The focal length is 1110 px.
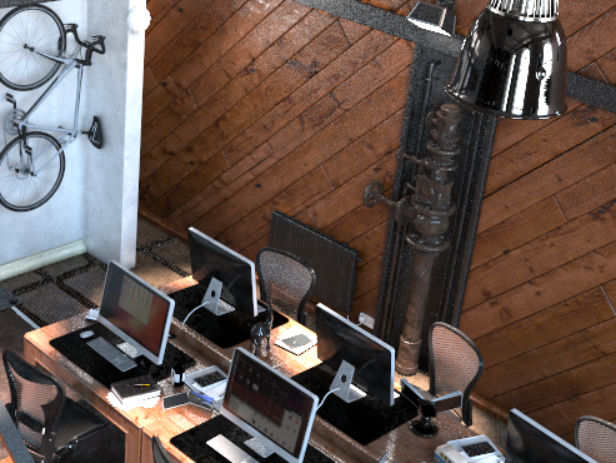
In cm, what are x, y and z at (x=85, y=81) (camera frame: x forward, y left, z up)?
(992, 198, 133)

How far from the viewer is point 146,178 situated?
1130 cm

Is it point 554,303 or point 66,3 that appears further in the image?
point 66,3

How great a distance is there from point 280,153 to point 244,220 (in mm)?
898

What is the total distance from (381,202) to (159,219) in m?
3.06

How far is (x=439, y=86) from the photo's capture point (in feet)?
28.4

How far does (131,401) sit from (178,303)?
1.33 metres

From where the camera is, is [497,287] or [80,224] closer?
[497,287]

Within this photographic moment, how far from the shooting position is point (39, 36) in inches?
370

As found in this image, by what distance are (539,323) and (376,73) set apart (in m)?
2.35

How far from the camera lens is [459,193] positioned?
8703 millimetres

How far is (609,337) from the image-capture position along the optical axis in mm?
8008

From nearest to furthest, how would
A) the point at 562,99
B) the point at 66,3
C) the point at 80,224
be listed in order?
1. the point at 562,99
2. the point at 66,3
3. the point at 80,224

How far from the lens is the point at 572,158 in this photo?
783 centimetres

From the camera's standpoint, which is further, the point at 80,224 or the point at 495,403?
the point at 80,224

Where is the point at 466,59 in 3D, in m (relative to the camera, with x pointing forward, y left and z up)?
(3.99, -0.57, 0.62)

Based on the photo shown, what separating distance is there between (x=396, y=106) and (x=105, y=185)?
9.66 feet

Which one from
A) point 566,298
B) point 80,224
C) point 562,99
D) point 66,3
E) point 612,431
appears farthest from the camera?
point 80,224

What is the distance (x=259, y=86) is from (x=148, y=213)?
7.36 feet

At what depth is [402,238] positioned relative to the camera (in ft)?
30.0

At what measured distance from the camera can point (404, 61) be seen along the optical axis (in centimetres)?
863

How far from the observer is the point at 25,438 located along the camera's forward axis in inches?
286

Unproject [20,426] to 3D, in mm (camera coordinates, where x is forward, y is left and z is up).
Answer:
(7292, 1881, -1272)
